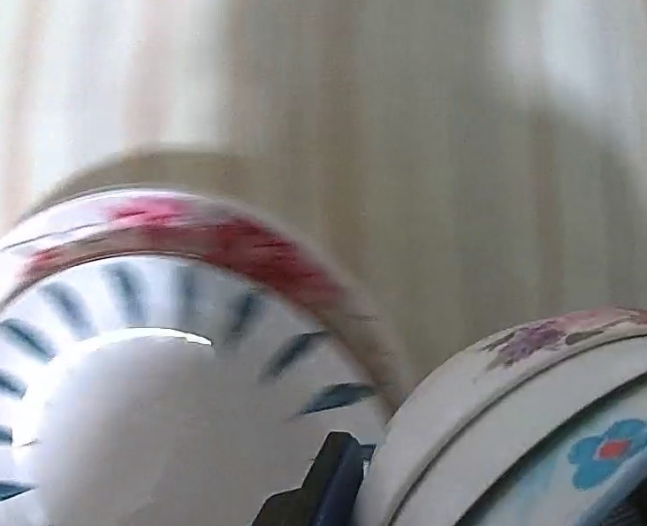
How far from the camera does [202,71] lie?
0.699 feet

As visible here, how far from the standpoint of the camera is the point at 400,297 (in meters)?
0.22

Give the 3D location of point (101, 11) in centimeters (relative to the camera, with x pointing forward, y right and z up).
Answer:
(20.8, -10.4, 10.8)

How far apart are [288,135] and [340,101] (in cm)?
2.6

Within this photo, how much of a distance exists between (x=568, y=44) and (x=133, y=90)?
0.20 meters

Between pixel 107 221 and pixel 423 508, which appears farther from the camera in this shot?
pixel 107 221

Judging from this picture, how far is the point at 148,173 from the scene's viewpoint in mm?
210

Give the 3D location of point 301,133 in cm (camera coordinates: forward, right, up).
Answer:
(21.8, -1.0, 5.2)

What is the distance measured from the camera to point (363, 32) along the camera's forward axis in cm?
22.1

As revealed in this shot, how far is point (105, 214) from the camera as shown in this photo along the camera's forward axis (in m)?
0.17

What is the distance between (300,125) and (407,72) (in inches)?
2.03

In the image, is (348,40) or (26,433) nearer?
(26,433)

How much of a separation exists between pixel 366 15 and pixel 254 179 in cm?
8.6

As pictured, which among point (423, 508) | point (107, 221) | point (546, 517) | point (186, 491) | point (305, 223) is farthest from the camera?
point (305, 223)

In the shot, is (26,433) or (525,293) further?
(525,293)

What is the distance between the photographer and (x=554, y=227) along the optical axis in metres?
0.23

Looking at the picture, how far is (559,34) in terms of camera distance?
233 millimetres

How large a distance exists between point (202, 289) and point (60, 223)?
0.05 m

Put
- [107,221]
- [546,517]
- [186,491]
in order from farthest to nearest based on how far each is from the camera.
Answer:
[186,491], [107,221], [546,517]

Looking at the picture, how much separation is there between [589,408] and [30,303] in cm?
16.9

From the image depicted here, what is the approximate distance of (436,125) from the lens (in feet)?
0.74

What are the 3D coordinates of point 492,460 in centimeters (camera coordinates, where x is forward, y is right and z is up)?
(7.3, 2.4, -2.9)

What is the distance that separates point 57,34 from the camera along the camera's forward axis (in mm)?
206
